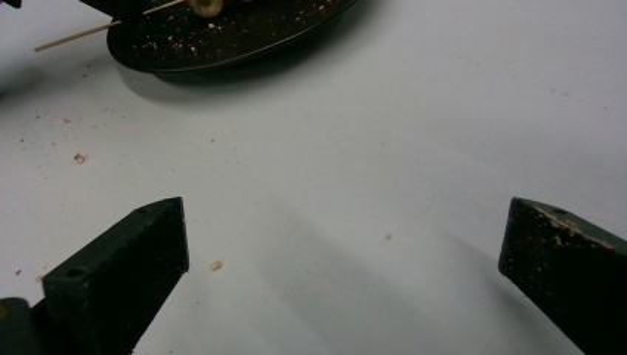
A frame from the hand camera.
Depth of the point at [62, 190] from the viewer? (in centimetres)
I'd say 17.8 centimetres.
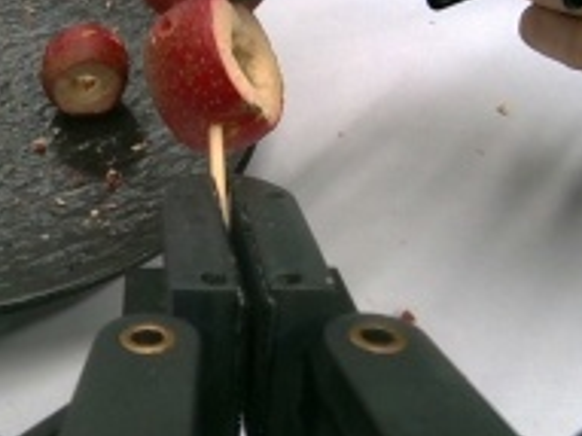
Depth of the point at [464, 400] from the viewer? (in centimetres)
I'd say 6.6 centimetres.
